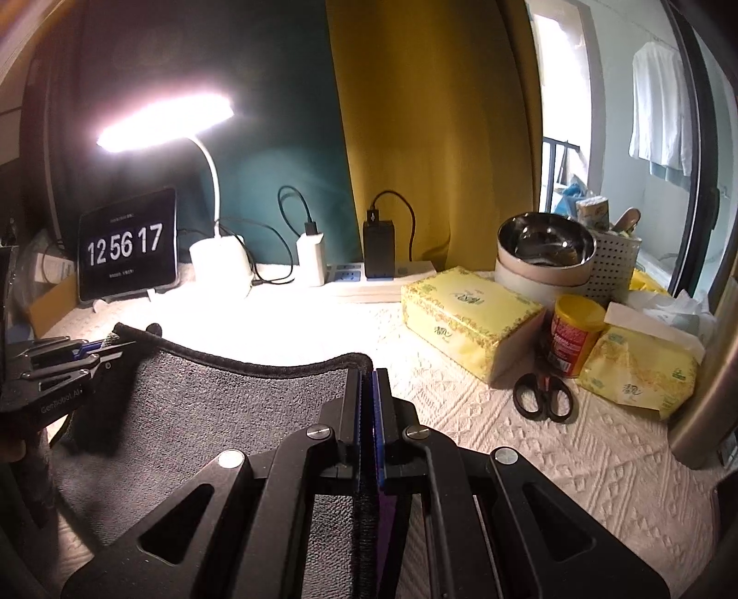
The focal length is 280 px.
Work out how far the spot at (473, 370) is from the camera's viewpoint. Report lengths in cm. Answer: 23.2 centimetres.
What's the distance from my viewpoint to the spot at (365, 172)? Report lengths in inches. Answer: 14.4 inches.
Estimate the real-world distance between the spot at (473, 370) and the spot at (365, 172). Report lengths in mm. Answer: 290 millimetres.
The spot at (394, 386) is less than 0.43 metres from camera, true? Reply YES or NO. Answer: YES.
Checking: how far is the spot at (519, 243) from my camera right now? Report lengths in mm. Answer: 287 millimetres.
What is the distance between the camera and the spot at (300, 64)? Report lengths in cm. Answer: 27.2 centimetres.
